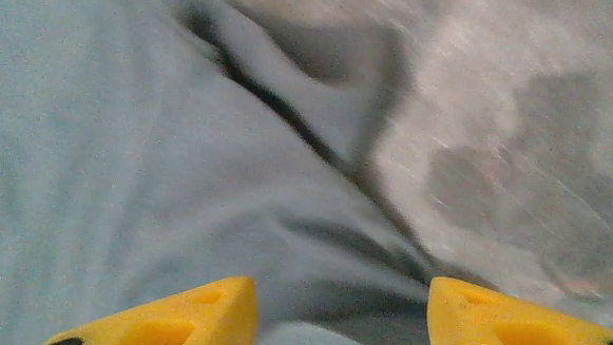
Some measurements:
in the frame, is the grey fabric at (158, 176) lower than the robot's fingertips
No.
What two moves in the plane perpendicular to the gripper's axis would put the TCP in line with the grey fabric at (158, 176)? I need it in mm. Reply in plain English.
The gripper should go 104 millimeters left and 47 millimeters down.
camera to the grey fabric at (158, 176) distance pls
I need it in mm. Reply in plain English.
Maybe 232 millimeters.
